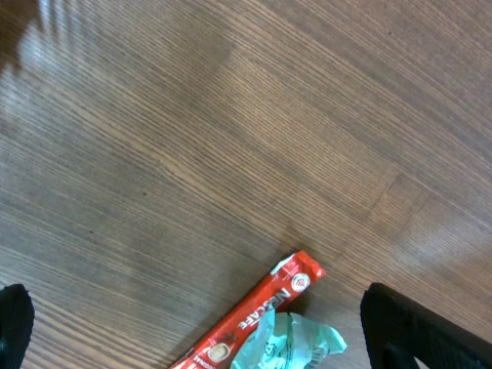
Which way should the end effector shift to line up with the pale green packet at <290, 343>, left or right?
Right
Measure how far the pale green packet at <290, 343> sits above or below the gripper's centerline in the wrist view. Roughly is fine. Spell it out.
Down twelve centimetres
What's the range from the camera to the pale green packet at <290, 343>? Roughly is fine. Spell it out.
Twenty-two centimetres
